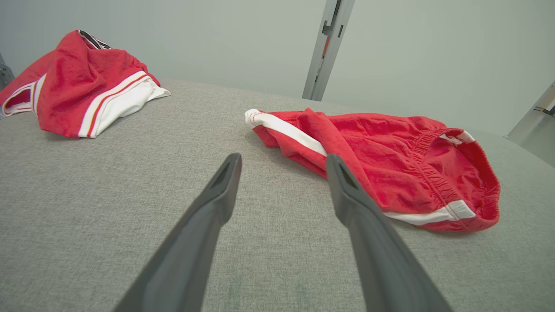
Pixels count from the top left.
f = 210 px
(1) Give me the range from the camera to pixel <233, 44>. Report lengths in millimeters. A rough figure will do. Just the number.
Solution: 642
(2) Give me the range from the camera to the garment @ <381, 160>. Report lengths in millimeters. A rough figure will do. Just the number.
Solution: 244
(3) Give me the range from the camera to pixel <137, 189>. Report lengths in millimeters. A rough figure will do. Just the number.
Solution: 196
